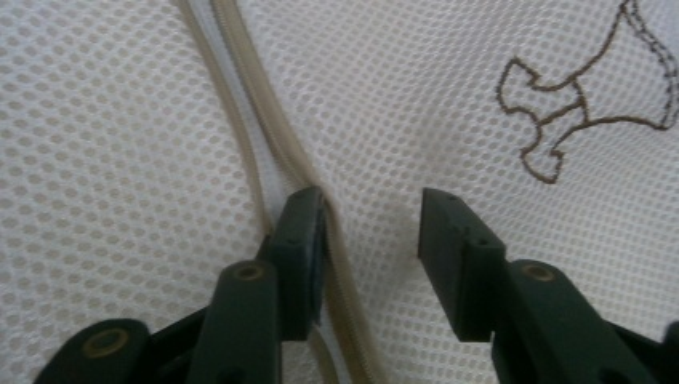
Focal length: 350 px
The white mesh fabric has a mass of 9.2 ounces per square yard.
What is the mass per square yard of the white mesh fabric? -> The white mesh fabric has a mass of 9.2 ounces per square yard.
How far off is point (157, 130) from whoever took this picture? [millimetres] -> 85
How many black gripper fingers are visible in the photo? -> There are two black gripper fingers visible.
How far away does the spot at pixel (257, 120) sit from the point where this was shot? [millimetres] -> 91
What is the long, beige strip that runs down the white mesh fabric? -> The long, beige strip is a zipper.
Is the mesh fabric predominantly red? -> No, it is not.
Between the spot at pixel (257, 120) and point (285, 127), how far is it? [millimetres] -> 8
What depth does the camera see point (285, 127) at? [millimetres] -> 91
